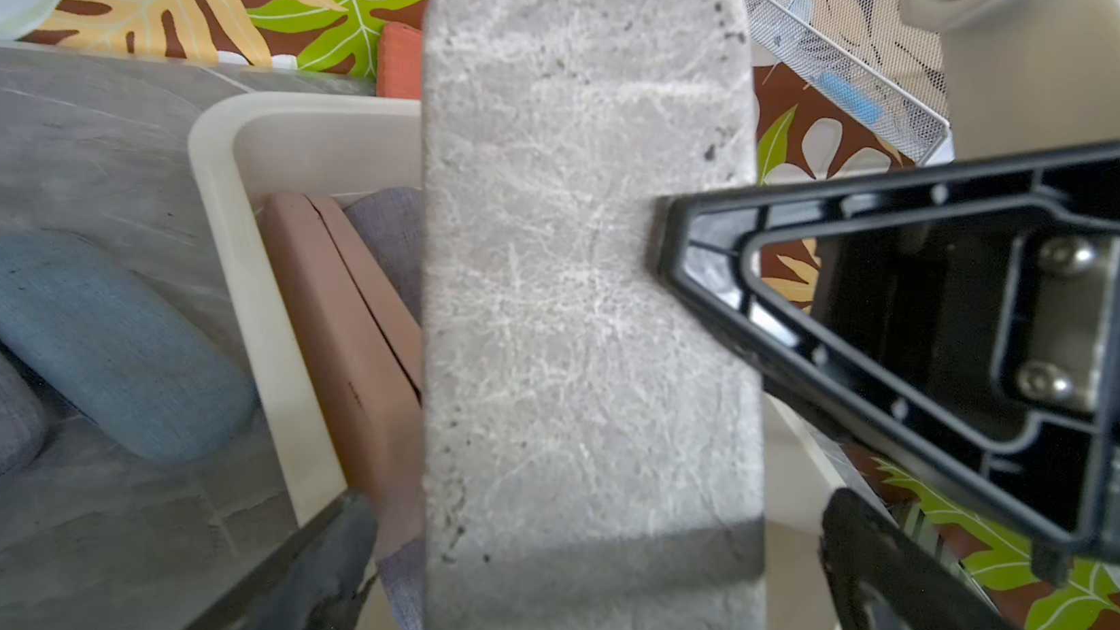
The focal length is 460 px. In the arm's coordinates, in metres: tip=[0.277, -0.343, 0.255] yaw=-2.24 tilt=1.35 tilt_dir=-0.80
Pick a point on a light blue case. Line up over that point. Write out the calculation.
Light blue case: at (94, 343)
Spot straight below the gripper: (596, 517)
Error right in the picture ≈ -0.183 m
Error up in the picture ≈ 0.114 m
Picture right, in the arm's axes = (cos(yaw), sin(yaw)) = (cos(-2.24), sin(-2.24)) = (-0.620, -0.784)
Picture up, in the arm's axes = (-sin(yaw), cos(yaw)) = (0.784, -0.620)
Move = error right * picture right + error up * picture up = -0.183 * (-0.620, -0.784) + 0.114 * (0.784, -0.620) = (0.203, 0.073) m
New position = tip + move = (0.277, -0.343) + (0.203, 0.073) = (0.480, -0.270) m
Length of the move = sqrt(0.203^2 + 0.073^2) = 0.216 m
Lined up before moving (within 0.02 m)? 0.216 >= 0.02, so no
